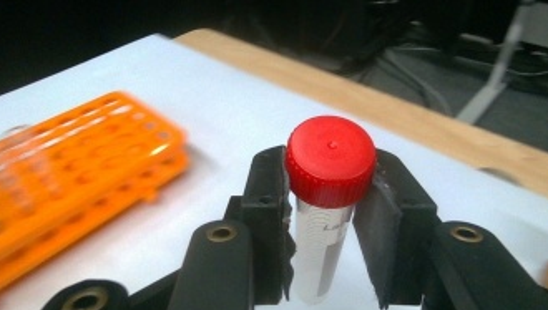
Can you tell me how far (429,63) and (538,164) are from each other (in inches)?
60.90

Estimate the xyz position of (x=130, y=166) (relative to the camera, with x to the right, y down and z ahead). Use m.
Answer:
(-0.117, 0.010, 0.300)

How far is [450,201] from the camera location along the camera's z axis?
0.316 m

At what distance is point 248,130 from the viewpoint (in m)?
0.407

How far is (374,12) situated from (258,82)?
1.409 m

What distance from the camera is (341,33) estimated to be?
5.095ft

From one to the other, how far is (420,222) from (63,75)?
0.570 m

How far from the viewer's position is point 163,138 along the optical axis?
0.335 meters

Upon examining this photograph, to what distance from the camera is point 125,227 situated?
312mm

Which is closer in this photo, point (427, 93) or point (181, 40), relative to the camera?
point (181, 40)

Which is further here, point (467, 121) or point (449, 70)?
point (449, 70)

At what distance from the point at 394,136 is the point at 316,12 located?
1.269 m

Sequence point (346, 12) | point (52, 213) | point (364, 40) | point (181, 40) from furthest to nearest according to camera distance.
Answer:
point (364, 40)
point (346, 12)
point (181, 40)
point (52, 213)

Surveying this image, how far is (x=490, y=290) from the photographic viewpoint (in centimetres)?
5.2

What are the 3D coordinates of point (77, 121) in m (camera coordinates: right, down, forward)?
(-0.187, -0.032, 0.349)

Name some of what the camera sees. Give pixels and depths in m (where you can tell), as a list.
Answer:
- tube [326,209]
- orange rack [42,184]: 0.278 m

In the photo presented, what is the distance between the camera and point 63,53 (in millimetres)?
1016

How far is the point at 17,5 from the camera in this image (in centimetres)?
89.2
